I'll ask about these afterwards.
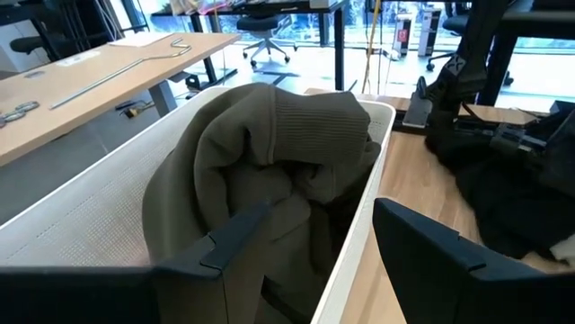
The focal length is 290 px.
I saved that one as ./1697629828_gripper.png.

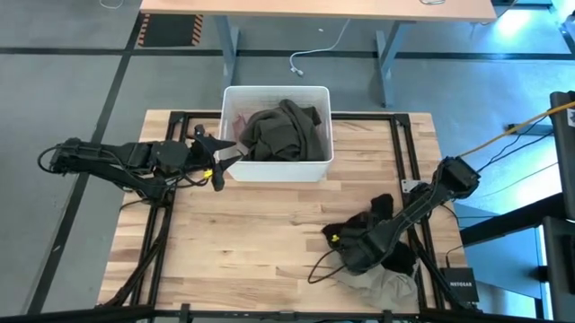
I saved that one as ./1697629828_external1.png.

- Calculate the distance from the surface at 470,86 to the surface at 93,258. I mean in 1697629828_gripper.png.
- About 68.3cm.
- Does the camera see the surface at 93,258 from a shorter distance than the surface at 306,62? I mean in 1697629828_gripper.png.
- Yes.
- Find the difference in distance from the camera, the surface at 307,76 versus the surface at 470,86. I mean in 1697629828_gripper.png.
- About 232.1cm.
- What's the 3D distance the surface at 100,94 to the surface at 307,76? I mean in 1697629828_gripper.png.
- About 219.6cm.
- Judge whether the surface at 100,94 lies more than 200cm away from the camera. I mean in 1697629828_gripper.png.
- No.
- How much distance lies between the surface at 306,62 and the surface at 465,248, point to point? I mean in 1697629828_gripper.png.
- About 332.7cm.
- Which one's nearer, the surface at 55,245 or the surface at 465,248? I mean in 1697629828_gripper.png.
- The surface at 465,248.
